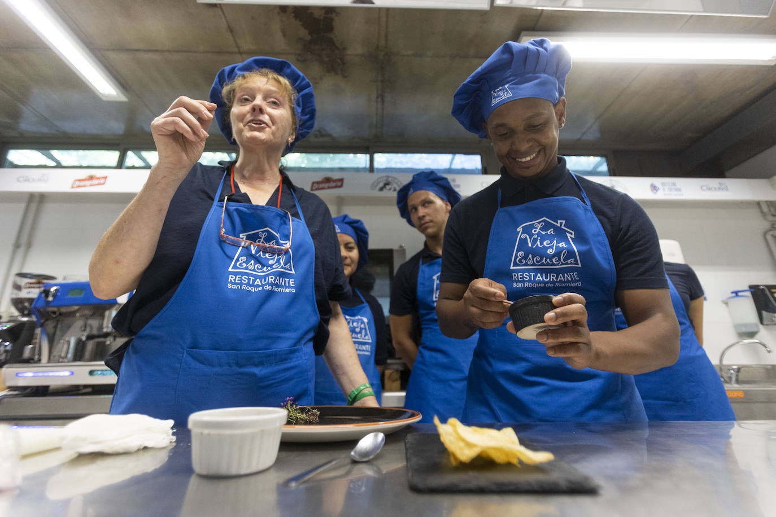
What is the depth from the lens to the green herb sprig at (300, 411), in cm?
84.2
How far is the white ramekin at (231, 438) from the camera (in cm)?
53.4
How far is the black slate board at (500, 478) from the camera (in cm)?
50.2
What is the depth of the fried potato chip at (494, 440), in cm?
53.7
